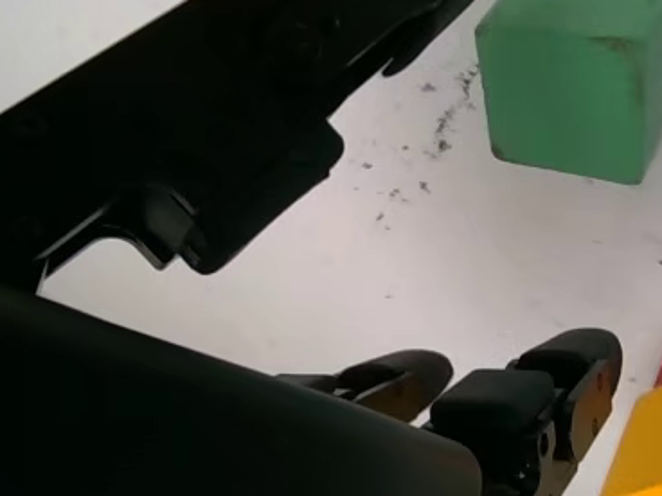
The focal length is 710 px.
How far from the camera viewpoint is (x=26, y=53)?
16.73 inches

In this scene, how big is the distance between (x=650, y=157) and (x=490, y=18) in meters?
0.059

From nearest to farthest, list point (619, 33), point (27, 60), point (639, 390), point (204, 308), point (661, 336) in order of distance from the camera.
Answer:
point (619, 33) < point (661, 336) < point (639, 390) < point (27, 60) < point (204, 308)

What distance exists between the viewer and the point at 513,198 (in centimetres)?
29.2

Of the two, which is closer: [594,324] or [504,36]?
[504,36]

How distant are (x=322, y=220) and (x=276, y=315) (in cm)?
12.6

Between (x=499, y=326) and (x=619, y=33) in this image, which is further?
(x=499, y=326)

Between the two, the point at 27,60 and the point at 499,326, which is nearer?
the point at 499,326

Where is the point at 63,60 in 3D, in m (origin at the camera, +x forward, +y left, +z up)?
(0.412, 0.145, 0.103)

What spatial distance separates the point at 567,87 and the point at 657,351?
0.568ft

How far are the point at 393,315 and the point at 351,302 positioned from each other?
29 millimetres

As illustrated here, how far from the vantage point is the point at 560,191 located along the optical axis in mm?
275

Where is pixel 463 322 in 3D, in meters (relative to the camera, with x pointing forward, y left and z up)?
(0.373, -0.071, -0.040)

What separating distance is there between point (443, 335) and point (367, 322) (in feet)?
0.176

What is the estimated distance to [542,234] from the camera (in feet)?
0.971

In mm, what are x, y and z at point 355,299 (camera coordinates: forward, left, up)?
(417, -15, -30)

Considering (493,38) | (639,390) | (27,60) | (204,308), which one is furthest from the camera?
(204,308)

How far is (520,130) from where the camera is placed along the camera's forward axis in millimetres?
202

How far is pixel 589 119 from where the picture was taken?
18.6 centimetres

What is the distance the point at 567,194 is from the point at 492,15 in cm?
10.7

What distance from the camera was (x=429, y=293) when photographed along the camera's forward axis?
1.223ft

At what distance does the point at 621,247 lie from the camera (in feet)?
0.904

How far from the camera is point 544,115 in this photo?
194 millimetres
